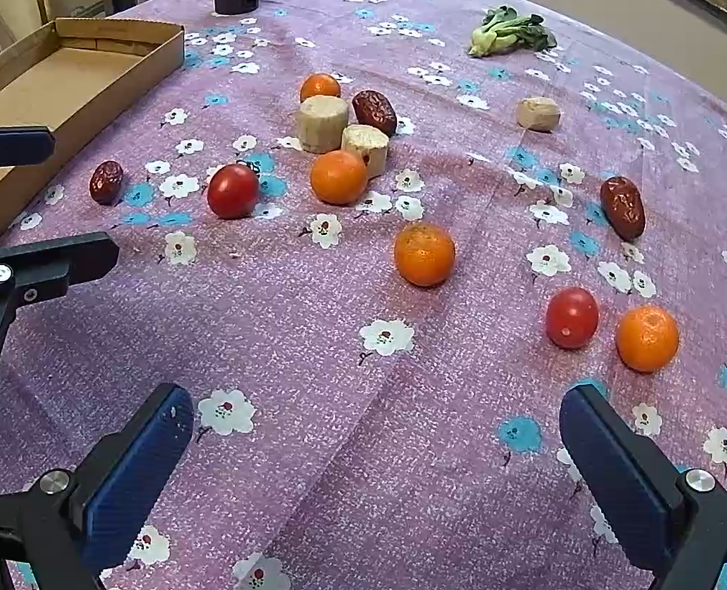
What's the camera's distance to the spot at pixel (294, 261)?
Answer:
About 0.236m.
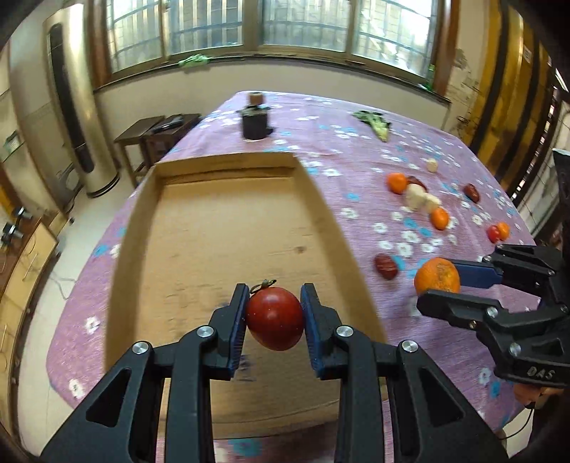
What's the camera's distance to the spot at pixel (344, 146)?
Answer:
About 0.404m.
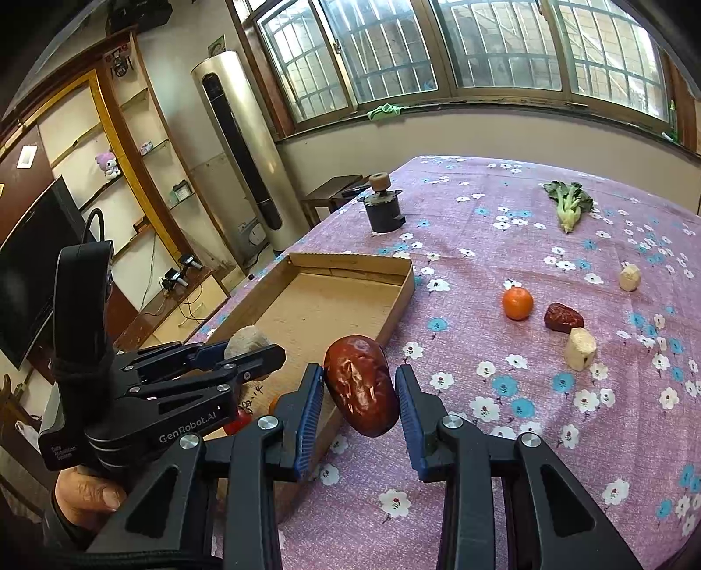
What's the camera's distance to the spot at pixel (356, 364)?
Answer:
About 0.112m.
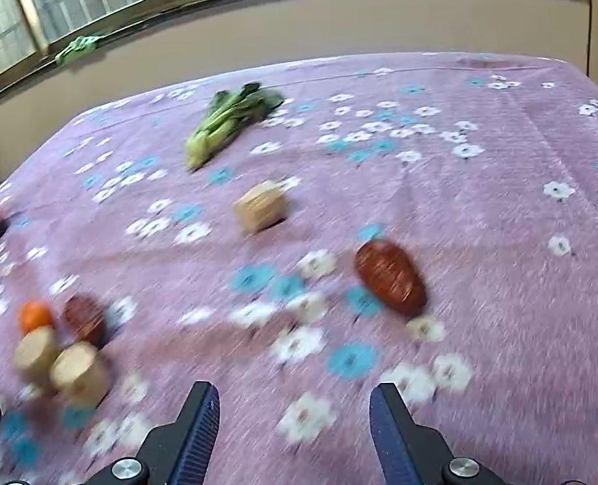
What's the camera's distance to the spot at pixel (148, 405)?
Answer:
About 0.189m.
